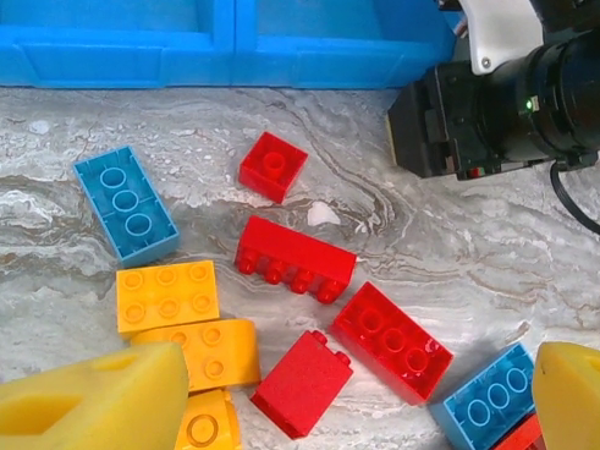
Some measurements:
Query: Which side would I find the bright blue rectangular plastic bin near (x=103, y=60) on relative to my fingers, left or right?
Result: The answer is left.
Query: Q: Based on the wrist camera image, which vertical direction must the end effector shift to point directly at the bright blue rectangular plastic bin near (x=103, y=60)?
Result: Up, as the camera sees it.
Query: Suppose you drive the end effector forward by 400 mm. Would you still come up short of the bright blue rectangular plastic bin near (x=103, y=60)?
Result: No
